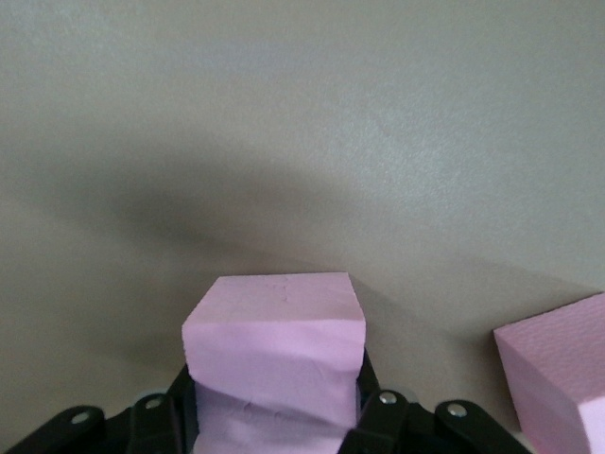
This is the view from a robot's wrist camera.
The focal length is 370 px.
Looking through the camera, pixel (235, 155) is about 165 mm away.
In this image, the depth of the pink block @ (274, 331) is roughly 123 mm.
In terms of distance to the camera, between pixel (453, 413) and pixel (63, 320) the larger belongs to pixel (63, 320).
Between the pink block @ (274, 331) and pixel (453, 413), the distance is 59 mm.
Pixel (63, 320) and pixel (235, 155) sit about 117 mm from each other.
